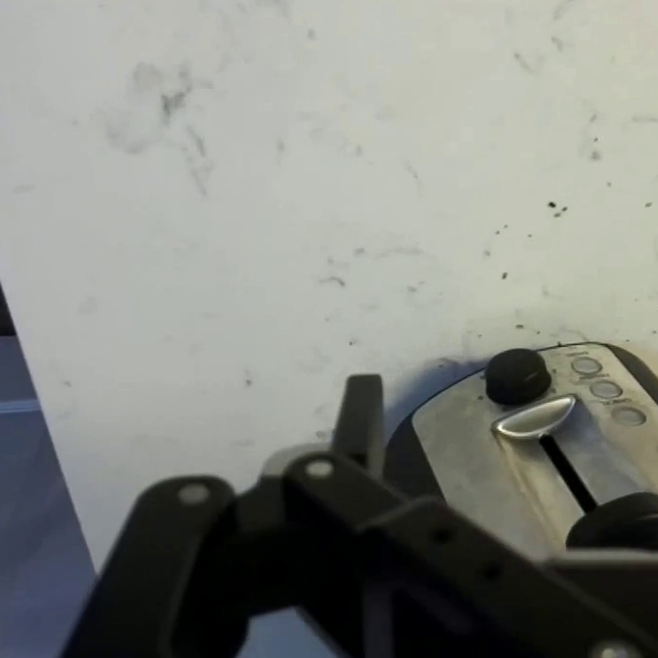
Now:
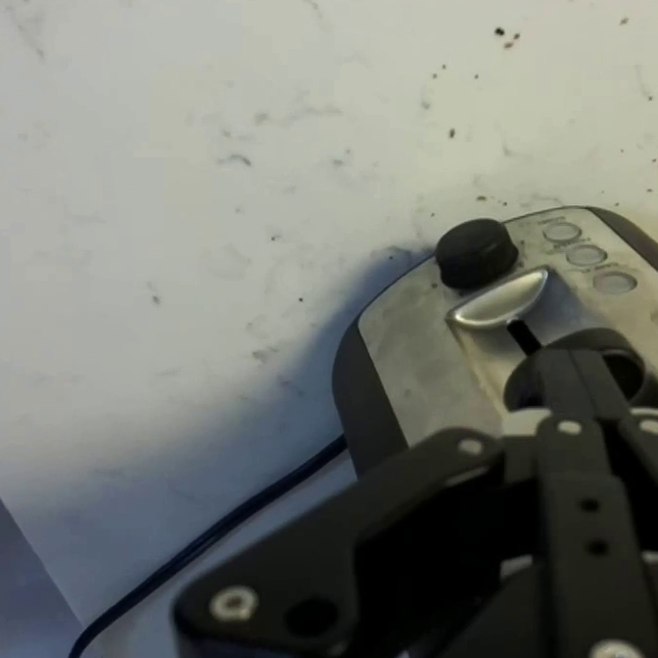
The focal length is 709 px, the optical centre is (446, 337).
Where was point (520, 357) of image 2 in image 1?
[550, 468]
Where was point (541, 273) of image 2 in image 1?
[569, 400]
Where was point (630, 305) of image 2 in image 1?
[640, 437]
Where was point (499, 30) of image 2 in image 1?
[551, 203]
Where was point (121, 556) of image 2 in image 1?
hidden
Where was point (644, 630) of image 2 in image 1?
on the gripper
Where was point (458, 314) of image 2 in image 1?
[500, 426]
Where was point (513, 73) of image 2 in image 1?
[558, 235]
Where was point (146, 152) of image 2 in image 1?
[266, 269]
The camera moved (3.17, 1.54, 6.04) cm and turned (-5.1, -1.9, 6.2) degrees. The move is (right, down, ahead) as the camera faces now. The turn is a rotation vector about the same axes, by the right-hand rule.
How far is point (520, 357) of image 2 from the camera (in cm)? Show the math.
In image 1: (550, 468)
Lens distortion: small
With the camera's turn undone = (550, 468) rotated by (5.1, 1.9, -6.2) degrees = (583, 391)
Parallax in x = 583 - 520 = 63 px
Pixels from centre = 583 - 446 = 137 px
Depth = (focal length · move right - pixels from centre · move ahead) / parallax = (709 · 3.17 - 137 · 6.04) / 63 = (2247.53 - 827.48) / 63 = 1420.05 / 63 = 22.5 cm
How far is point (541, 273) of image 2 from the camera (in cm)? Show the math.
In image 1: (569, 400)
Lens distortion: small
With the camera's turn undone = (569, 400) rotated by (5.1, 1.9, -6.2) degrees = (596, 322)
Parallax in x = 596 - 541 = 55 px
Pixels from centre = 596 - 446 = 150 px
Depth = (focal length · move right - pixels from centre · move ahead) / parallax = (709 · 3.17 - 150 · 6.04) / 55 = (2247.53 - 906) / 55 = 1341.53 / 55 = 24.4 cm
